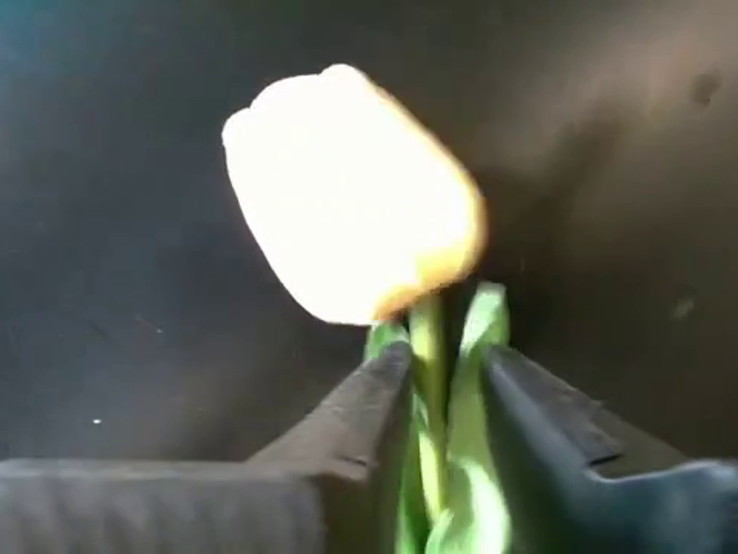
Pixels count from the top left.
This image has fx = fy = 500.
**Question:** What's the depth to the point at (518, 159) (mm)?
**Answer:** 105 millimetres

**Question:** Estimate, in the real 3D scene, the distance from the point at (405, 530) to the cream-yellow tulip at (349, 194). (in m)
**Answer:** 0.071 metres

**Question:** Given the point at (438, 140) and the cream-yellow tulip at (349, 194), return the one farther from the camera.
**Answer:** The point at (438, 140)

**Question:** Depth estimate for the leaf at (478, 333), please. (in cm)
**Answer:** 10.2 centimetres

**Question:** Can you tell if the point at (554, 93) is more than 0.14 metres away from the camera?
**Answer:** No

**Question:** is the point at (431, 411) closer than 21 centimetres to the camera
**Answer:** Yes

